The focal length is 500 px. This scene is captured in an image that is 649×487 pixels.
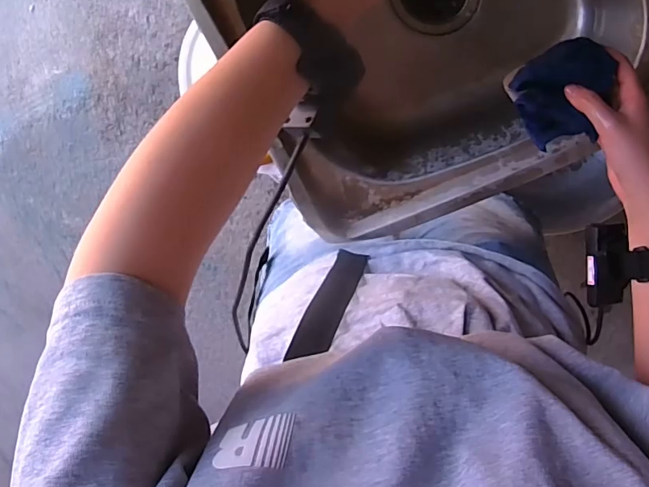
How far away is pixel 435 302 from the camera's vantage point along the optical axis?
0.40 metres

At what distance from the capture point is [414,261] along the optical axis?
1.613 ft

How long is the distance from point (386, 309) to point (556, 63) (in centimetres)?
24.3

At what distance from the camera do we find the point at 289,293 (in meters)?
0.53

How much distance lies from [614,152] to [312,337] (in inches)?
10.95

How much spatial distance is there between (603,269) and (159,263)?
329 millimetres

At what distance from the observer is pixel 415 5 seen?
0.55 metres

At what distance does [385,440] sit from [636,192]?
263 millimetres

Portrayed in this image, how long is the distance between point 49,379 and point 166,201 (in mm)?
103

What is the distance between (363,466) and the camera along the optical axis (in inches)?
7.99

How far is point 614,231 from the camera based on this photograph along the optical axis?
14.17 inches

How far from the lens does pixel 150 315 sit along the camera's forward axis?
0.721 feet

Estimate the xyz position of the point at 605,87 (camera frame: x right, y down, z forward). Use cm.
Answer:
(22.3, -11.6, 33.1)

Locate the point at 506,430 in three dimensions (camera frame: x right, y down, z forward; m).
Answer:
(0.083, 0.089, 0.209)

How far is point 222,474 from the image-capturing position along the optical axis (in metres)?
0.19

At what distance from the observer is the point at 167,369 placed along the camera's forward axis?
22.0 centimetres

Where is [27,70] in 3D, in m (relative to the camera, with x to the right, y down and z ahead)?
(-1.031, -0.563, 1.412)
